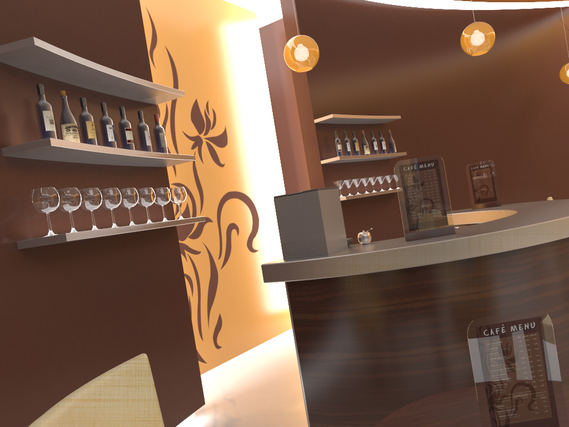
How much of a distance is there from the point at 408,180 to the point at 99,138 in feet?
5.86

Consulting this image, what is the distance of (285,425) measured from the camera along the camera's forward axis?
316 cm

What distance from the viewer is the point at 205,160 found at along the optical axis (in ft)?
16.2

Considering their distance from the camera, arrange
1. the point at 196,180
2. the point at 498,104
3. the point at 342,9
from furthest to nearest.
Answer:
the point at 498,104
the point at 342,9
the point at 196,180

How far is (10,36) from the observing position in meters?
2.36

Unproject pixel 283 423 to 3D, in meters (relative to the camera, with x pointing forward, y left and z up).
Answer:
(3.19, 0.01, -1.36)

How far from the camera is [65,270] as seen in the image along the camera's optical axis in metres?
2.48

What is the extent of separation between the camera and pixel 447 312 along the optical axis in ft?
7.64

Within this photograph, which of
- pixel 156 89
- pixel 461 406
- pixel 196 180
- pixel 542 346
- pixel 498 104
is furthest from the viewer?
pixel 498 104

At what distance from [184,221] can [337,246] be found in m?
1.09

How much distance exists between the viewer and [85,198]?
2.50m

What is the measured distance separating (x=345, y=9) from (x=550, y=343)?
5447 mm

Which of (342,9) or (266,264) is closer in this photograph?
(266,264)

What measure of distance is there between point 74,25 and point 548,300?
2.97 metres

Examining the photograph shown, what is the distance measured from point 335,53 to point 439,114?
1.90m

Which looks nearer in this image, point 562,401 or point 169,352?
point 562,401

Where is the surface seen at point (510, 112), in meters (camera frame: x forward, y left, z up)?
(7.26, -3.34, 1.49)

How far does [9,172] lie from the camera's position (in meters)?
2.22

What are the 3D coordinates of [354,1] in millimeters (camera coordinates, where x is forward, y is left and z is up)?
(6026, -860, 2585)

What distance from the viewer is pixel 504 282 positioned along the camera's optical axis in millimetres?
2358

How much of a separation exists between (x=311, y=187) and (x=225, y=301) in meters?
1.55

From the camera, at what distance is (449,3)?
694cm

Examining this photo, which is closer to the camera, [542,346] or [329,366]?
[542,346]
